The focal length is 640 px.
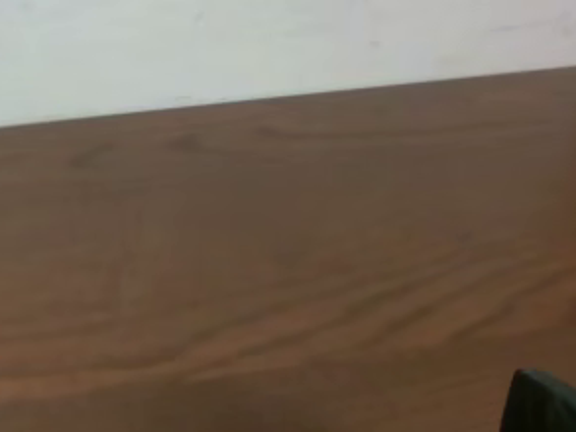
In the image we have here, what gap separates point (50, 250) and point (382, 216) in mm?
220

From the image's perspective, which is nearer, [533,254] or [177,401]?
[177,401]

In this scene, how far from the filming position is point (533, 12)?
0.640m

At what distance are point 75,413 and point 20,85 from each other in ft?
1.177

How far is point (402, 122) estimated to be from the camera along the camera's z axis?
1.853ft

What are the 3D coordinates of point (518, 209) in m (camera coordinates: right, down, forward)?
(0.148, -0.005, 0.454)

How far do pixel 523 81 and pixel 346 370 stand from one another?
0.425 metres

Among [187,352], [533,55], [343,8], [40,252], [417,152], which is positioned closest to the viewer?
[187,352]

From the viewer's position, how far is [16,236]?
405 millimetres

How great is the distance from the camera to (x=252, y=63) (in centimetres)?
59.1

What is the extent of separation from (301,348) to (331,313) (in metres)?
0.032

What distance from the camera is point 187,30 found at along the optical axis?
0.558m

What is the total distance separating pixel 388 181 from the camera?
47.9 cm

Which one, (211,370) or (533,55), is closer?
(211,370)

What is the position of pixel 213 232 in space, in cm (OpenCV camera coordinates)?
(-5.0, 1.1, 41.8)

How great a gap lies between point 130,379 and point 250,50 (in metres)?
0.363

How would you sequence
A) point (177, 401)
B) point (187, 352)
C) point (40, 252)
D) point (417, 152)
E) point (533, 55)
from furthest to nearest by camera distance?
point (533, 55) → point (417, 152) → point (40, 252) → point (187, 352) → point (177, 401)

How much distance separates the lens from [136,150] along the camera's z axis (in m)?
0.514

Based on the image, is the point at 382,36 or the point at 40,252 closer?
the point at 40,252

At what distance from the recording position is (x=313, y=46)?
59.8 cm

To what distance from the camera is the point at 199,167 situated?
1.609 ft

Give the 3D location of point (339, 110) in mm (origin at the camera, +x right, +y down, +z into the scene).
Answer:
(43, -94, 584)

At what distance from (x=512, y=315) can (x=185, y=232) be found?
0.640 ft
